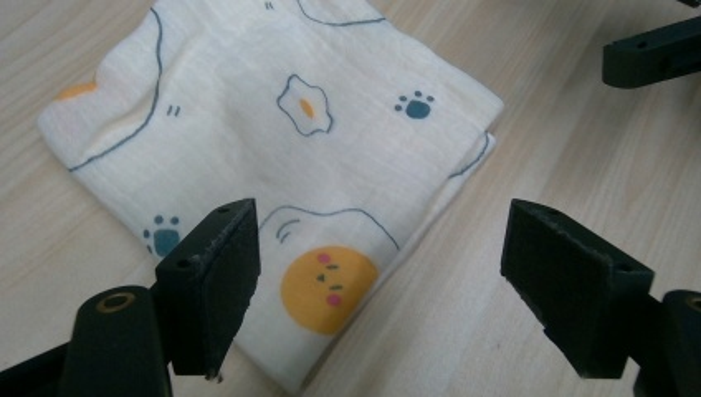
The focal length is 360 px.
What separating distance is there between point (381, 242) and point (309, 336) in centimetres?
4.4

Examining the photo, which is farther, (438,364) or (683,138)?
(683,138)

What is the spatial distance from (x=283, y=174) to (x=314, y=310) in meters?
0.06

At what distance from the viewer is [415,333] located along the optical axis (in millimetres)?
142

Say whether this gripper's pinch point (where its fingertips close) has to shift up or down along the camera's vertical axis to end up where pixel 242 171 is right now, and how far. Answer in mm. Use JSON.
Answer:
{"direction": "up", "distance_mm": 19}

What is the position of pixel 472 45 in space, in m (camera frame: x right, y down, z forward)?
(0.068, -0.086, 0.200)

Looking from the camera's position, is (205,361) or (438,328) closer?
(205,361)

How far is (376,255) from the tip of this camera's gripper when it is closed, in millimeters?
32

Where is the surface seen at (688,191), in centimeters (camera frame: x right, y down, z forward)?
(17.2, -0.4, 18.1)

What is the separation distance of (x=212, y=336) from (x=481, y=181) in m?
0.14

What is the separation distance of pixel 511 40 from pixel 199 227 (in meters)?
0.20

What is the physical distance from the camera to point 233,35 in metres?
0.17

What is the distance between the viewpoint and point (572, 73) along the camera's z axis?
201 millimetres

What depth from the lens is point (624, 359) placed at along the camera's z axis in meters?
0.07

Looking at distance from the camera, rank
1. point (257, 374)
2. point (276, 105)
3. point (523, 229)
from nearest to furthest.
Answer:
point (523, 229)
point (257, 374)
point (276, 105)

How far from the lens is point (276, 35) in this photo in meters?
0.17

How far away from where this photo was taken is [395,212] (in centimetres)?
14.5

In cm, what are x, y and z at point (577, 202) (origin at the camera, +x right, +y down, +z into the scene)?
(10.9, 0.2, 17.1)

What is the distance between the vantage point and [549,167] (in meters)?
0.18

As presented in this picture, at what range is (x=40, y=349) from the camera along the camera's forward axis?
0.12 metres

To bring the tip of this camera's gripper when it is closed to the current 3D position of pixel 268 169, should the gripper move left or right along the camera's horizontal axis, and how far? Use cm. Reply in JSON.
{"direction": "left", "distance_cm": 4.3}

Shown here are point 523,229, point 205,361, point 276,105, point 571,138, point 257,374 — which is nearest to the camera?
point 205,361

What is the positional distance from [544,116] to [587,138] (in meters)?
0.03

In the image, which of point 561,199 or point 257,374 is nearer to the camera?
point 257,374

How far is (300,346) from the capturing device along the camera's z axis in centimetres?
12.6

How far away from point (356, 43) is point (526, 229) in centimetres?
12.1

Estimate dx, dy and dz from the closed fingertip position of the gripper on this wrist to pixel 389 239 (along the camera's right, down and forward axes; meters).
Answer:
(0.006, 0.009, 0.030)
